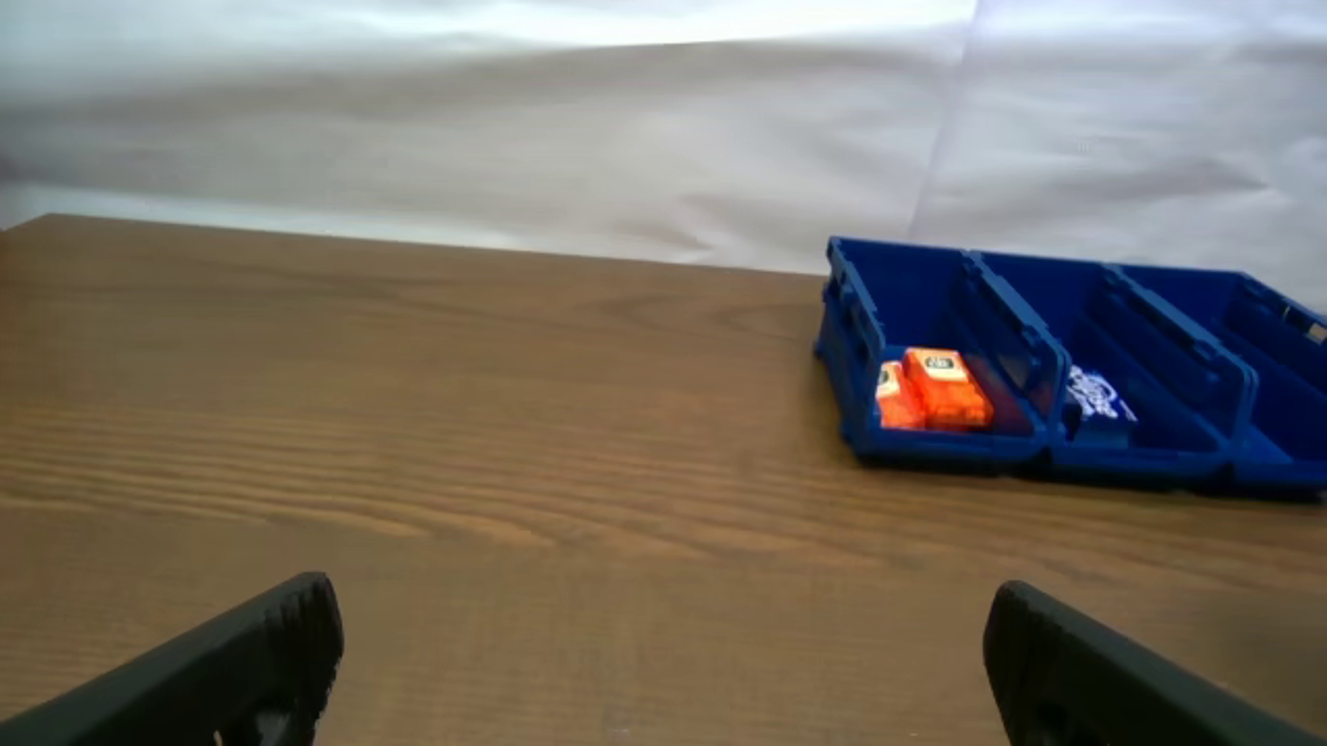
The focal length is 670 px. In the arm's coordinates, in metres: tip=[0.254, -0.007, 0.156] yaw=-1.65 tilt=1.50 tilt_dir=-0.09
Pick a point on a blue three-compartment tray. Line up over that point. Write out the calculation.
Blue three-compartment tray: at (1199, 342)
Spot straight below the gripper: below the image
Gap right in the image: about 0.303 m
Gap up in the image: about 0.287 m
Image right, in the arm's axes = (cos(yaw), sin(yaw)) = (cos(-1.65), sin(-1.65)) = (-0.079, -0.997)
Image up, in the arm's axes = (-sin(yaw), cos(yaw)) = (0.997, -0.079)
Move = gap right * image right + gap up * image up = 0.303 * (-0.079, -0.997) + 0.287 * (0.997, -0.079) = (0.262, -0.325) m
New position = tip + move = (0.254, -0.007) + (0.262, -0.325) = (0.516, -0.332) m
Distance to move = sqrt(0.262^2 + (-0.325)^2) = 0.417 m
Lined up before the move (within 0.02 m)? 0.417 >= 0.02, so no
